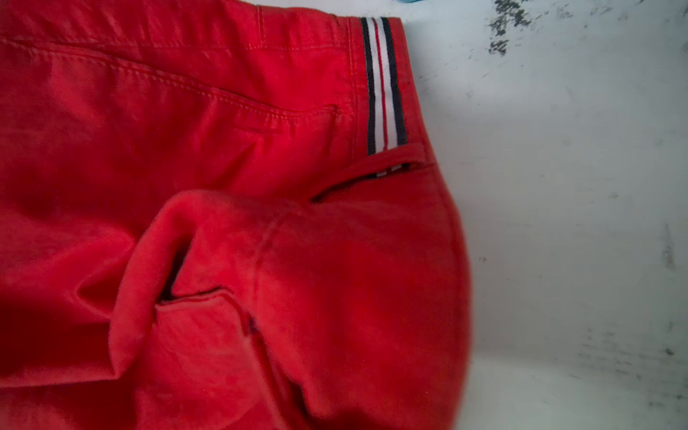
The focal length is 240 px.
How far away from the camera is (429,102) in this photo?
0.176 m

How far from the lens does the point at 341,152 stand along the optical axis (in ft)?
0.552

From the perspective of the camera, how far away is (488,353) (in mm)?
135

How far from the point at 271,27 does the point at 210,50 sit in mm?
43

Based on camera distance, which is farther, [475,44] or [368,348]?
[475,44]

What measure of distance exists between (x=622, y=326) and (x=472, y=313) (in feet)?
0.221

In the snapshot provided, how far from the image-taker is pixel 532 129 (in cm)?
15.3

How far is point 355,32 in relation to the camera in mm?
173

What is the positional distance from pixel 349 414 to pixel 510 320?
0.350 ft

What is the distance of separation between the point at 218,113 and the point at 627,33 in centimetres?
25.8

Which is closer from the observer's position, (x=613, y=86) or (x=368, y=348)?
(x=368, y=348)

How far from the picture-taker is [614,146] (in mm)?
138

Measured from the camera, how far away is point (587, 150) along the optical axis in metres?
0.141

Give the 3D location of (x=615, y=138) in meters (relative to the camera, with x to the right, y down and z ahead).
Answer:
(0.156, -0.039, 0.138)

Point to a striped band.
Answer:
[383,85]

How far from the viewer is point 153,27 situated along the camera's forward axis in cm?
14.4

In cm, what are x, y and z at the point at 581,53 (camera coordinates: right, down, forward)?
(15.2, -9.4, 15.3)
